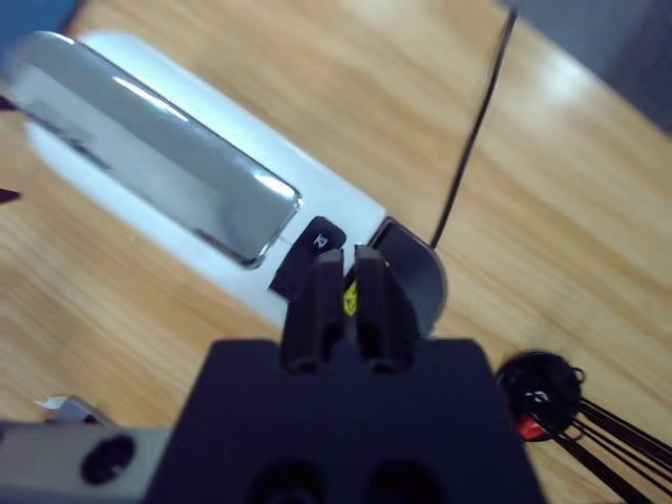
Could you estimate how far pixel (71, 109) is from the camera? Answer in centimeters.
15.5 centimeters
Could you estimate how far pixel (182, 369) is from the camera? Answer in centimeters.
38.3 centimeters
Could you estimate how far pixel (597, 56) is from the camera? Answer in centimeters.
109.0 centimeters
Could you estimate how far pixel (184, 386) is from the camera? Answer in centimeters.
38.4 centimeters
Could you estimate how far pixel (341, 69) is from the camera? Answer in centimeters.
36.6 centimeters
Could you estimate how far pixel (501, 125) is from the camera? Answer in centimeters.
37.0 centimeters
